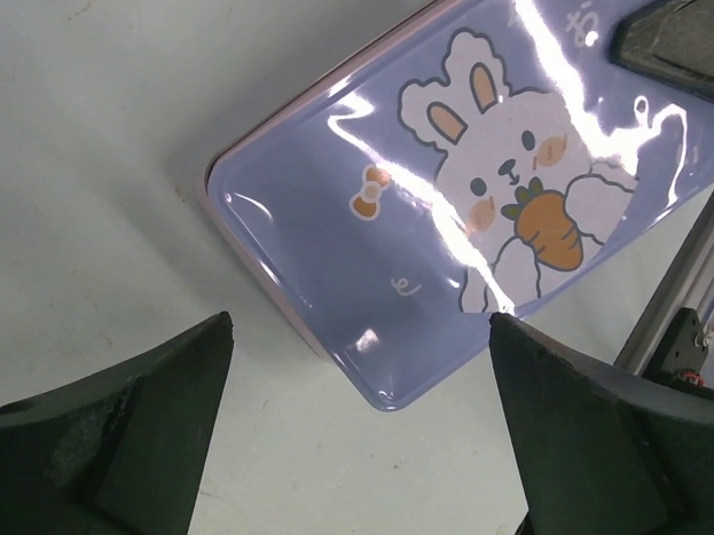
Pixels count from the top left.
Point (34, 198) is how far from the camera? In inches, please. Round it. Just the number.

6

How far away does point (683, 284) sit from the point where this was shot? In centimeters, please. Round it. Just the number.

42

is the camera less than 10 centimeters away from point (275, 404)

No.

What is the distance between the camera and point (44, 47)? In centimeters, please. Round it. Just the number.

16

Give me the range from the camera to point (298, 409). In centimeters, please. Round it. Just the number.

22

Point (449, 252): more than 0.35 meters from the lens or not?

No.

